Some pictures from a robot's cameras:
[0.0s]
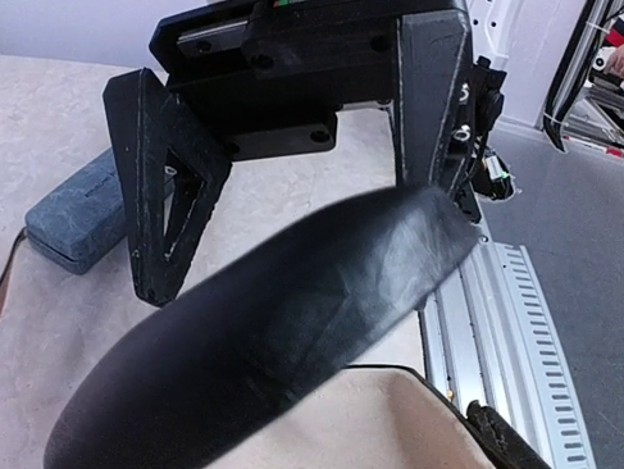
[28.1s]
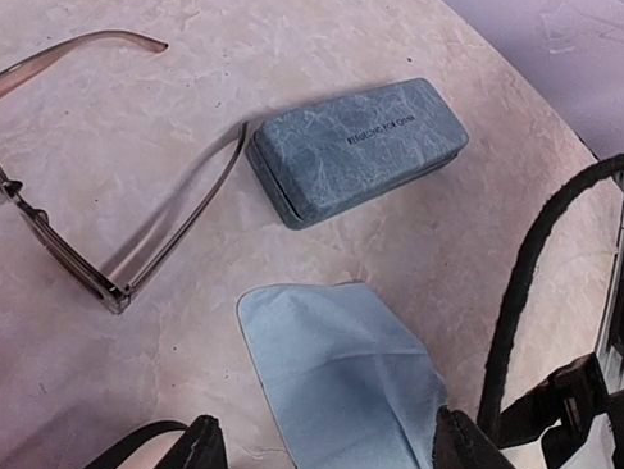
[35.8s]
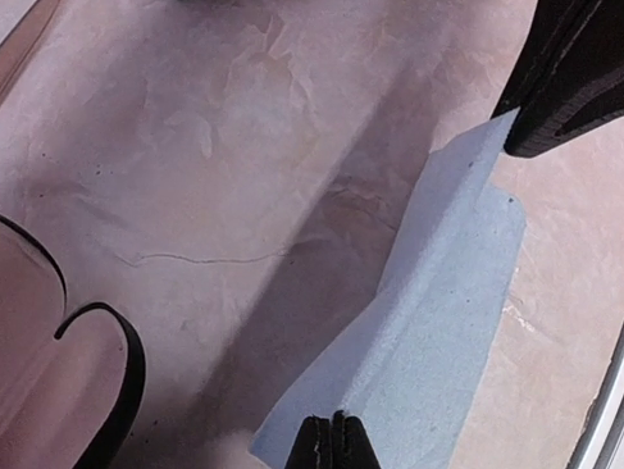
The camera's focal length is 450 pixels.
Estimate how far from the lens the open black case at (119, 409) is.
10.9 centimetres.
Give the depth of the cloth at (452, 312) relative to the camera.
17.3 centimetres.
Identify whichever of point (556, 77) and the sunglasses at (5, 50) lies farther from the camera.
The sunglasses at (5, 50).
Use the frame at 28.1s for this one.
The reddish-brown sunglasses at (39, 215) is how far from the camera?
18.7 centimetres.
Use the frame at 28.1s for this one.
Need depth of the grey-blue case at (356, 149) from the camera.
27.3 centimetres.
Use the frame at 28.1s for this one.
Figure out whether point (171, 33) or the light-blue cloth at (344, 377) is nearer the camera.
The light-blue cloth at (344, 377).
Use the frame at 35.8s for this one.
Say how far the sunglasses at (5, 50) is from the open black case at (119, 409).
18.9 centimetres.
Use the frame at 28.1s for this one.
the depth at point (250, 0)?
34.4 centimetres.
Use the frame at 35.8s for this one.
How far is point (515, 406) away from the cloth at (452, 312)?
5.0 centimetres.
